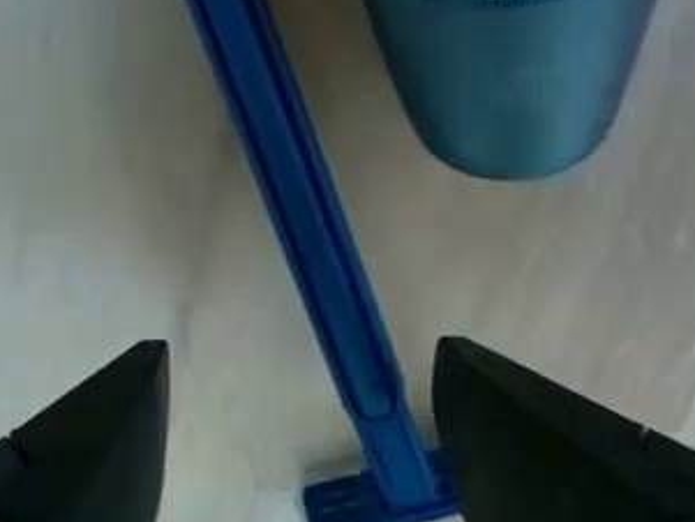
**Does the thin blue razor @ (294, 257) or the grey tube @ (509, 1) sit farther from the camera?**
the thin blue razor

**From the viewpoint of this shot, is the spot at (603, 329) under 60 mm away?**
no

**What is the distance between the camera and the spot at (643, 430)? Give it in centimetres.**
8 cm

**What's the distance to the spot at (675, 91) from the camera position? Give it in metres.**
0.12 m

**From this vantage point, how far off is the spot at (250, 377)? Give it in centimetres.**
13 cm

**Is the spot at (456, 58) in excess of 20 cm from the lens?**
no

